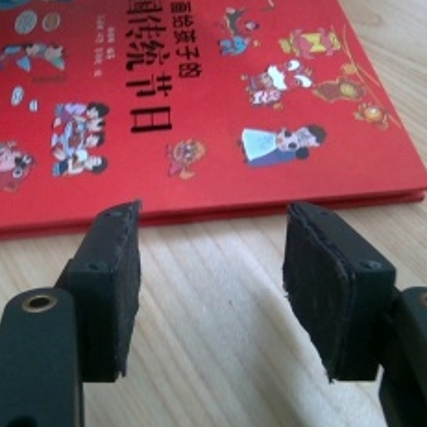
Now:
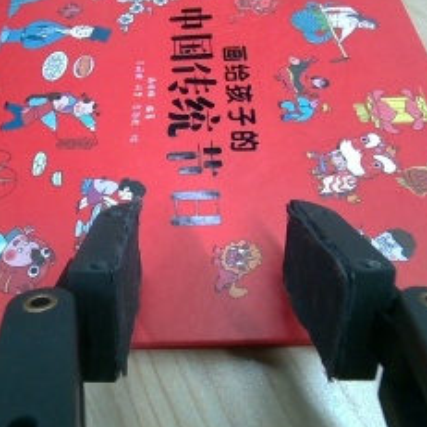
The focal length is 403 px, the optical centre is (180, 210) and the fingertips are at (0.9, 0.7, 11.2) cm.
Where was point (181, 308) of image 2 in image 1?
[141, 189]
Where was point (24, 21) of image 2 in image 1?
out of view
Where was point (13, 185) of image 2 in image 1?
out of view
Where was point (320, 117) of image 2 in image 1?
[252, 50]
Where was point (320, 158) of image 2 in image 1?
[252, 79]
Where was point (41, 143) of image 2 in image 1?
[18, 80]
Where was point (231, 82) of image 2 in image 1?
[178, 28]
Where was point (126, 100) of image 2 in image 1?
[90, 45]
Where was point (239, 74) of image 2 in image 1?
[185, 22]
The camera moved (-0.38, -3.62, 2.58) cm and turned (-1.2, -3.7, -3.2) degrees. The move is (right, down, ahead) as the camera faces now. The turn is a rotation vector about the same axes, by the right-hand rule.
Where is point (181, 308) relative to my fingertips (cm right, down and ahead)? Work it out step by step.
Same point in image 1: (141, 189)
Lens distortion: small
Corrected for the turn = (141, 189) rotated by (1.2, 3.7, 3.2) degrees = (169, 179)
Parallax in y = 179 − 308 = -129 px
Pixels from centre = 179 − 210 = -31 px
Depth = (focal length × move down − pixels from centre × move ahead) ÷ parallax = (403 × (-3.62) − (-31) × 2.58) ÷ (-129) = (-1458.86 − (-79.98)) ÷ (-129) = -1378.88 ÷ (-129) = 10.7 cm
Right of the camera = (x − centre x) × depth ÷ focal length = (181 − 180) × 10.7 ÷ 403 = 0.0 cm
Down from the camera = (y − centre y) × depth ÷ focal length = (308 − 210) × 10.7 ÷ 403 = 2.6 cm
From the fingertips = (right, down, depth) − fingertips = (0.0, 2.6, 10.7) − (0.9, 0.7, 11.2) = (-0.9, 1.9, -0.5) cm
If I closed now, would that point be between the fingertips? maybe
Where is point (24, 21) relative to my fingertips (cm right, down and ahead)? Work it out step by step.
Same point in image 1: out of view, so can't triangulate
Depth by eye ≈ 18.0 cm
Right of the camera = (x − centre x) × depth ÷ focal length = (24 − 180) × 18.0 ÷ 403 = -7.0 cm
Down from the camera = (y − centre y) × depth ÷ focal length = (21 − 210) × 18.0 ÷ 403 = -8.4 cm
From the fingertips = (right, down, depth) − fingertips = (-7.0, -8.4, 18.0) − (0.9, 0.7, 11.2) = (-7.9, -9.1, 6.8) cm
If I closed now, would that point be between the fingertips? no
